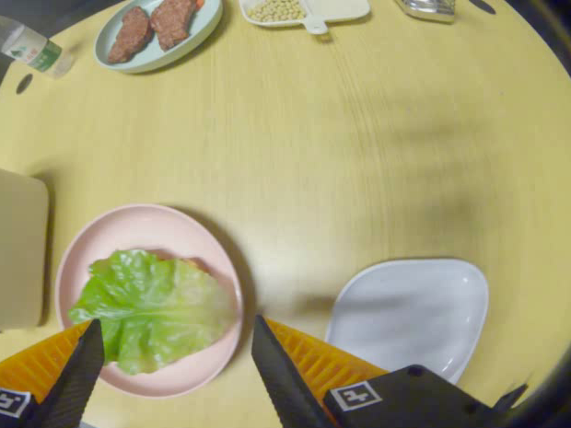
What's the camera's distance to the counter @ (367, 144)? Roughly is fine.
Maybe 0.27m.
What's the camera's distance to the pink plate @ (146, 226)? Roughly is fine.
Maybe 0.27m.
What's the camera's distance to the surface at (187, 248)? Roughly is fine.
Maybe 0.26m.
What's the camera's distance to the surface at (379, 344)? Roughly is fine.
Maybe 0.23m.
